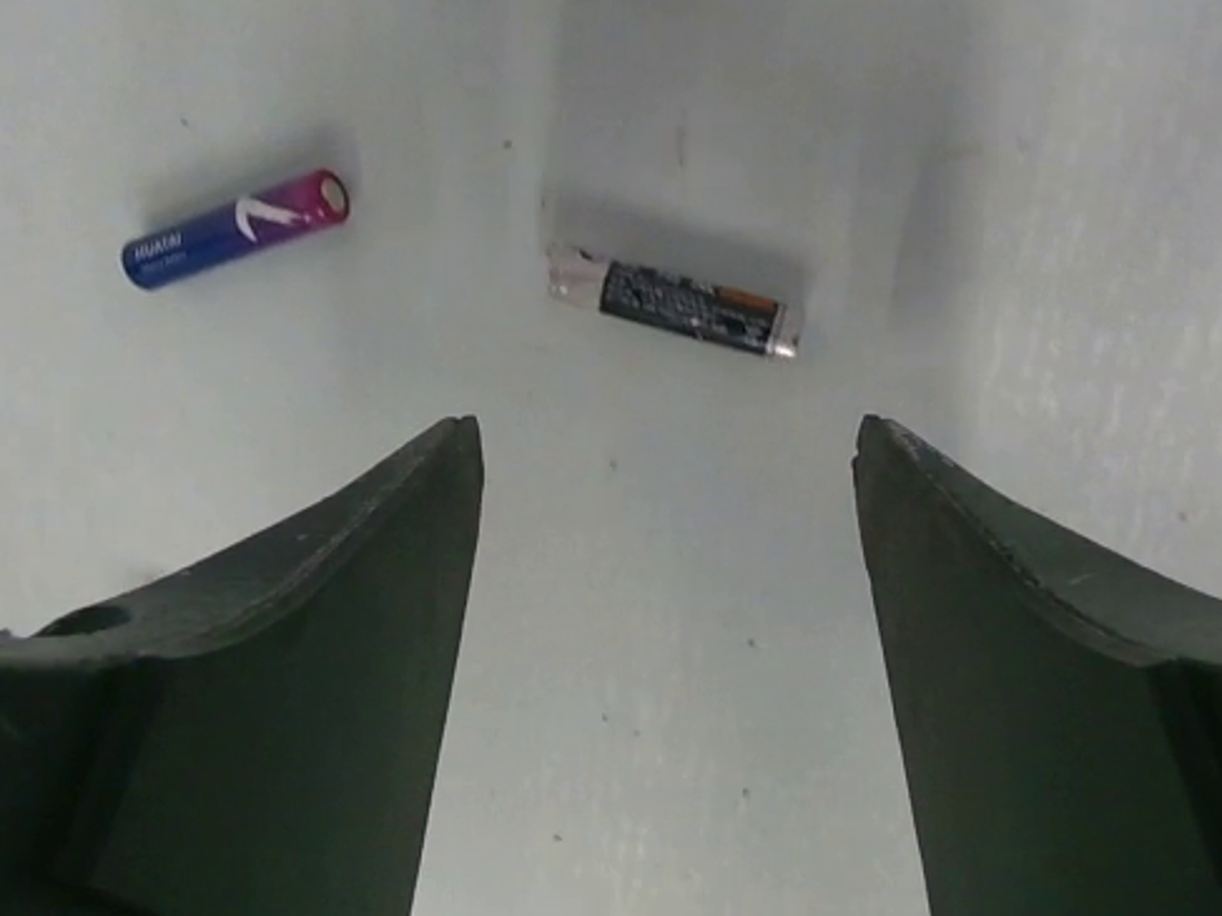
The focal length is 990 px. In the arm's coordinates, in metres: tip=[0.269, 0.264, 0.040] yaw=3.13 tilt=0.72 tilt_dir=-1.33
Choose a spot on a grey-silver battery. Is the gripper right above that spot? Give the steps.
Grey-silver battery: pixel (676, 302)
Spot straight below the gripper: (697, 402)
Offset right in the picture ≈ -0.002 m
Offset up in the picture ≈ 0.019 m
Picture right, in the arm's axes = (cos(yaw), sin(yaw)) = (cos(3.13), sin(3.13)) = (-1.000, 0.012)
Picture up, in the arm's axes = (-sin(yaw), cos(yaw)) = (-0.012, -1.000)
Move = offset right * picture right + offset up * picture up = -0.002 * (-1.000, 0.012) + 0.019 * (-0.012, -1.000) = (0.002, -0.019) m
Goal = tip + move = (0.269, 0.264) + (0.002, -0.019) = (0.271, 0.245) m
Distance to move = sqrt(0.002^2 + (-0.019)^2) = 0.019 m
Lined up (within 0.02 m)? 0.019 < 0.02, so yes
